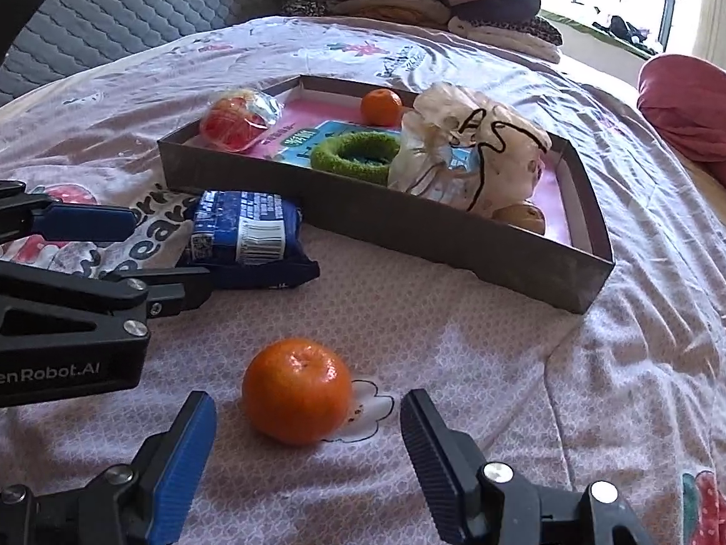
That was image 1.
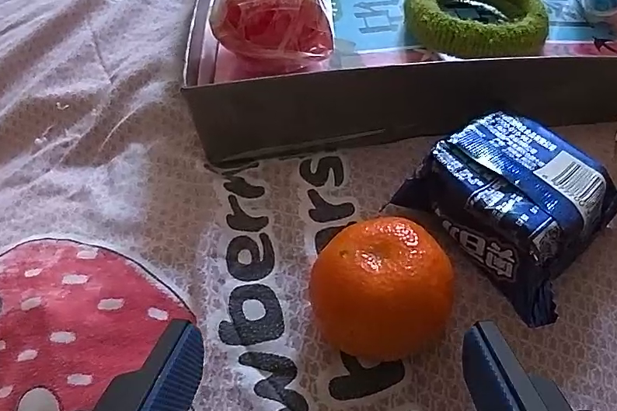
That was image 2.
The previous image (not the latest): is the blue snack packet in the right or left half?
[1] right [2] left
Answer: 2
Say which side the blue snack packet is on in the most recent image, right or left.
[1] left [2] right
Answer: 2
